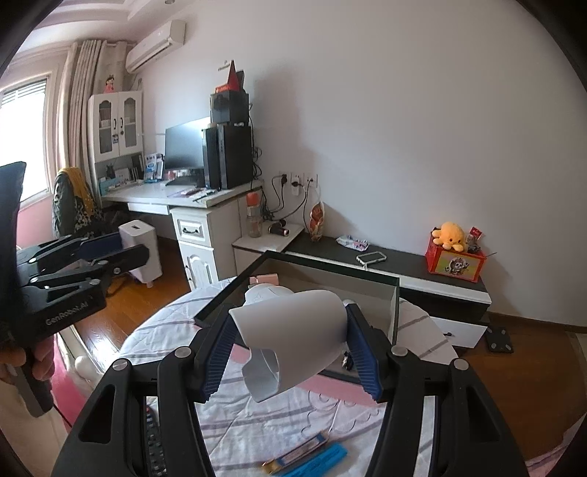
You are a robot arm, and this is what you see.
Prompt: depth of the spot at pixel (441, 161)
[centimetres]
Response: Roughly 94.1 centimetres from the viewpoint.

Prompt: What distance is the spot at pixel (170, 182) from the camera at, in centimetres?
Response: 151.9 centimetres.

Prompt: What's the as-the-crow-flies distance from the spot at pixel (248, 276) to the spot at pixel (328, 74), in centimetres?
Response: Approximately 122.1 centimetres.

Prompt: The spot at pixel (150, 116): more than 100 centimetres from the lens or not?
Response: yes

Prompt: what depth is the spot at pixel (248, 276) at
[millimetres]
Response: Roughly 418 millimetres from the viewpoint.

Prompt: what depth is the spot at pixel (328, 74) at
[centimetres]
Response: 97.6 centimetres, roughly.

